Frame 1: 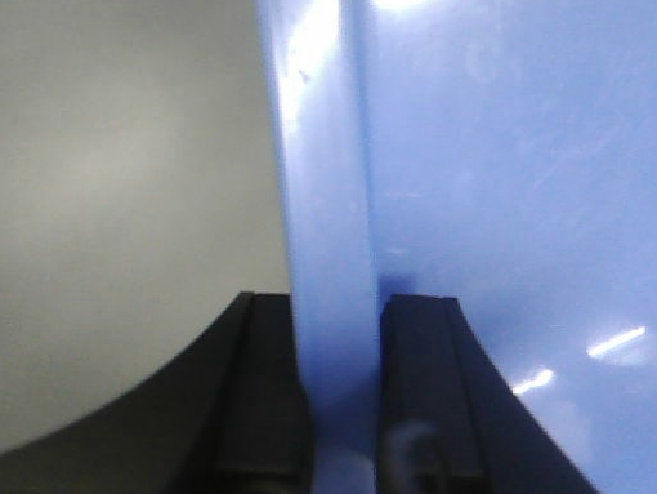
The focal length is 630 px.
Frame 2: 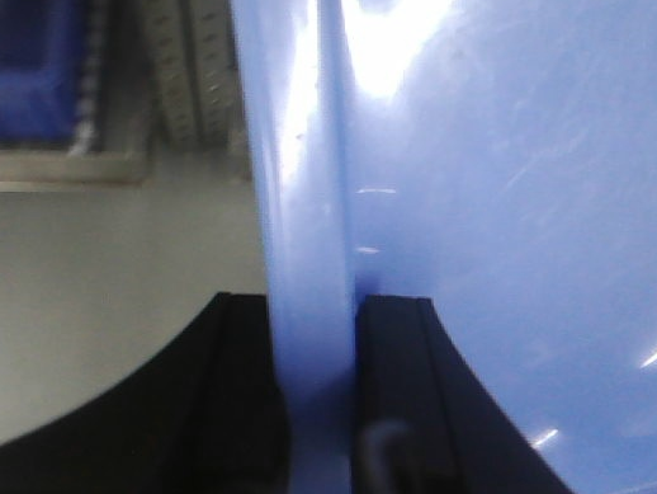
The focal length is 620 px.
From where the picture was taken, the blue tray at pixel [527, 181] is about 14 centimetres away.
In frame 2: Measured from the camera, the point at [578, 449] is 20 centimetres away.
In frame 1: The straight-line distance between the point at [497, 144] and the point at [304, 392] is 7 centimetres.
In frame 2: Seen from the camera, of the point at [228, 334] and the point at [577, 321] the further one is the point at [577, 321].
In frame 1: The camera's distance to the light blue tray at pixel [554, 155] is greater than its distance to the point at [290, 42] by 4 centimetres.
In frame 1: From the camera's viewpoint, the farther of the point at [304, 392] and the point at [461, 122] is the point at [461, 122].
